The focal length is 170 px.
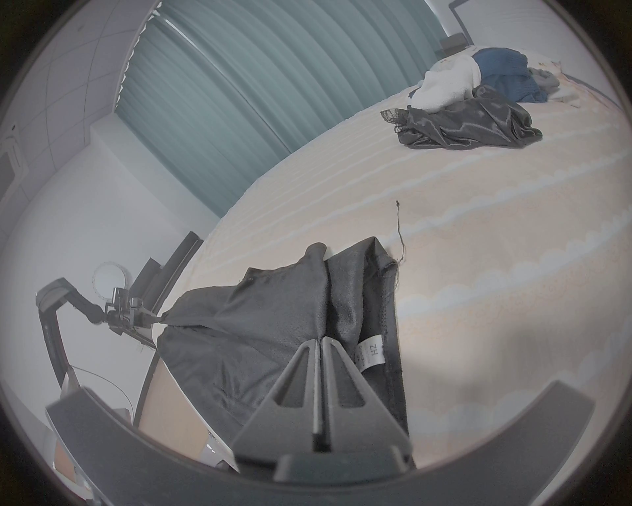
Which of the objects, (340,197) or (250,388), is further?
(340,197)

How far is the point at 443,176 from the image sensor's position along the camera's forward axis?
0.165 m

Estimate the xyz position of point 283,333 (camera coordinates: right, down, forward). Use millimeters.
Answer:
(-26, 65, 128)

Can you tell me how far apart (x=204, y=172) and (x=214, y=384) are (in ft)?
7.984

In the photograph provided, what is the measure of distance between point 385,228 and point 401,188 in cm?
7.1

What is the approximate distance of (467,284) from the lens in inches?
3.67

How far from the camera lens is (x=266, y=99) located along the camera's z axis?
3.732 ft

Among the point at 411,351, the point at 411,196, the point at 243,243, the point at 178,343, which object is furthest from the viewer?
the point at 243,243

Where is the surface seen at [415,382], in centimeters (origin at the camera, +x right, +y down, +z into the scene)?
(6.0, 7.8, 7.8)

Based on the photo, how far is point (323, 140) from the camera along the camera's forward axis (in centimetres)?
81.5

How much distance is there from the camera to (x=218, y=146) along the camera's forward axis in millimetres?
1534

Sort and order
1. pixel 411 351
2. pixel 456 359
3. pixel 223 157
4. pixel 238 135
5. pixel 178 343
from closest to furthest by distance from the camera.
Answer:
pixel 456 359 < pixel 411 351 < pixel 178 343 < pixel 238 135 < pixel 223 157

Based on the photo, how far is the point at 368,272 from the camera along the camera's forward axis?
134mm

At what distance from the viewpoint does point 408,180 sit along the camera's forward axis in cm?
19.9

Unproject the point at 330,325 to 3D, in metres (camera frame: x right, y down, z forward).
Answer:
(0.010, 0.051, 0.115)

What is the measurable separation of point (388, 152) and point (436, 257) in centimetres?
26.0

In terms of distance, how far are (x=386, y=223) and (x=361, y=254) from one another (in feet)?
0.231

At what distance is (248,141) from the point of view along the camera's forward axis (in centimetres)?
146.4

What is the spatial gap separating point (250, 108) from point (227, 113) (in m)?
0.265

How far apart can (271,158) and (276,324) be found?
183.3 centimetres

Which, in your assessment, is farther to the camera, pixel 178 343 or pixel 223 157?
pixel 223 157

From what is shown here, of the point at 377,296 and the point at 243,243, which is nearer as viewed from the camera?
the point at 377,296

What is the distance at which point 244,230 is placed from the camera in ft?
1.738
